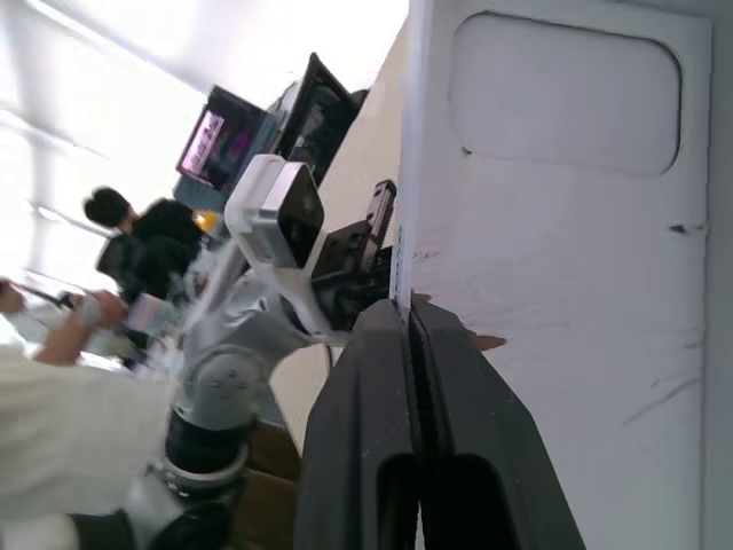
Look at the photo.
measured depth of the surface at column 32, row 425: 87.9cm
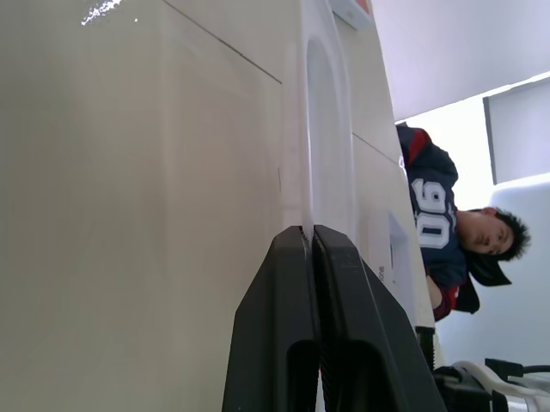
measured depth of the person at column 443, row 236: 100.0cm
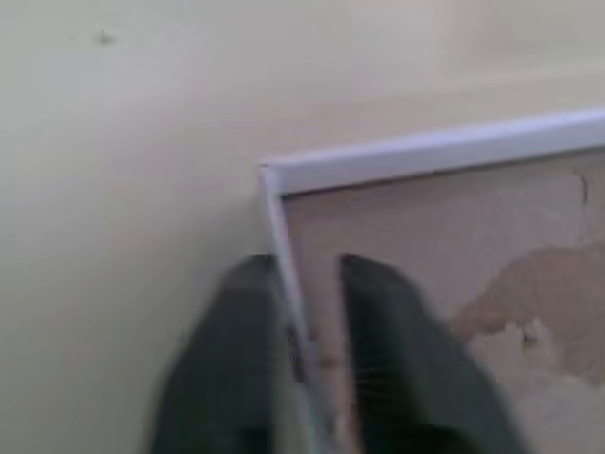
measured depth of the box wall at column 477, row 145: 11.9cm
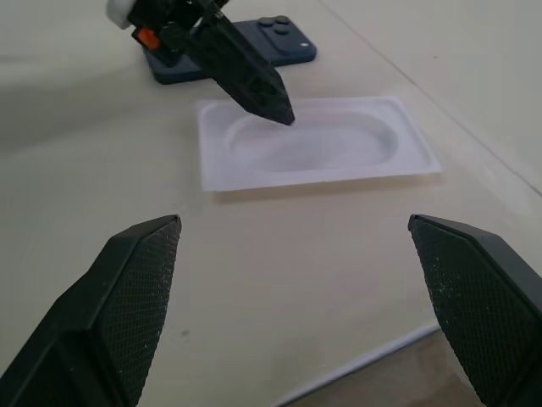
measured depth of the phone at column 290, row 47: 33.0cm
